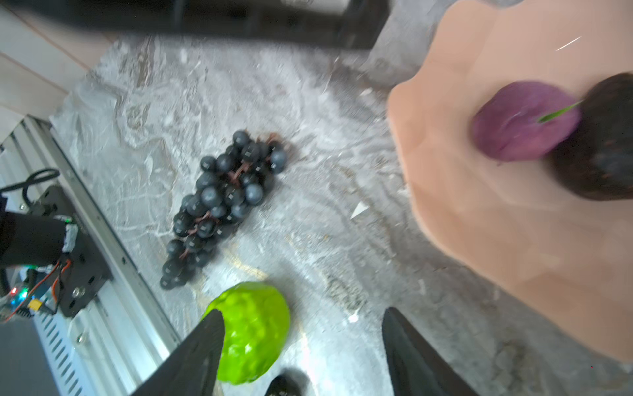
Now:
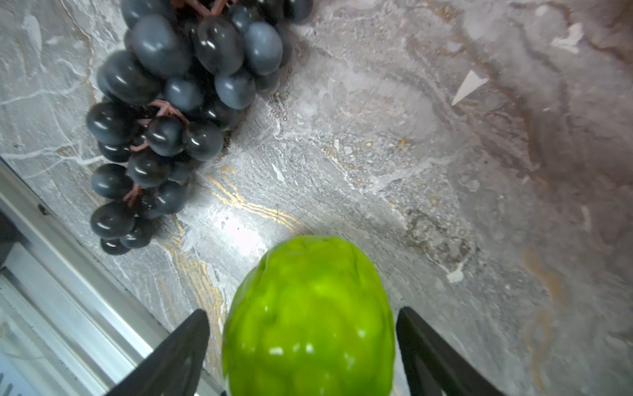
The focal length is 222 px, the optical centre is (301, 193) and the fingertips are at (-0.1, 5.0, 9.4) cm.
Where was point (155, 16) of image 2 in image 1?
[211, 186]
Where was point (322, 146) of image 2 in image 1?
[285, 235]
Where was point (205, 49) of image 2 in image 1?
[228, 198]
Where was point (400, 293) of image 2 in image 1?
[323, 327]
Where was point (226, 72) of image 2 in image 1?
[236, 204]
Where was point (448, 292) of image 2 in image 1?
[349, 328]
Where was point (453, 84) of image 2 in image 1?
[351, 208]
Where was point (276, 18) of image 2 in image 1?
[265, 175]
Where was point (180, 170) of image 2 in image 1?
[209, 243]
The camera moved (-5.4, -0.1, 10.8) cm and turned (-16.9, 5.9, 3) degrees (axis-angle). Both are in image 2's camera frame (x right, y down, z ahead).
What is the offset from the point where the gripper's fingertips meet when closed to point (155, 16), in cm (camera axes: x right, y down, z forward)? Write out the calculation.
In image 1: (211, 186)
Lens distortion: small, but non-square pixels can throw off triangulation
Estimated depth: about 7.5 cm
Right of the camera: about -4.9 cm
Down from the camera: about -5.6 cm
From the fingertips = (right, down, depth) - fingertips = (-4.9, -5.6, 7.5) - (-0.1, 5.0, 9.4) = (-4.8, -10.6, -1.9) cm
Between the fingers? no
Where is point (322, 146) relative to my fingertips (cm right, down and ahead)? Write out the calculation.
In image 1: (285, 235)
Lens distortion: small
Corrected for the turn = (285, 235) rotated by (16.9, -5.9, -3) degrees = (262, 170)
Disparity in x = 262 - 322 = -60 px
Pixels from centre = 262 - 301 = -39 px
Depth = (focal length * move right - pixels from centre * move ahead) / disparity = (222 * (-5.4) - (-39) * 10.8) / (-60) = (-1198.8 - (-421.2)) / (-60) = -777.6 / (-60) = 13.0 cm
Right of the camera: about 1.3 cm
Down from the camera: about -2.6 cm
From the fingertips = (right, down, depth) - fingertips = (1.3, -2.6, 13.0) - (-0.1, 5.0, 9.4) = (1.4, -7.6, 3.6) cm
Between the fingers? no
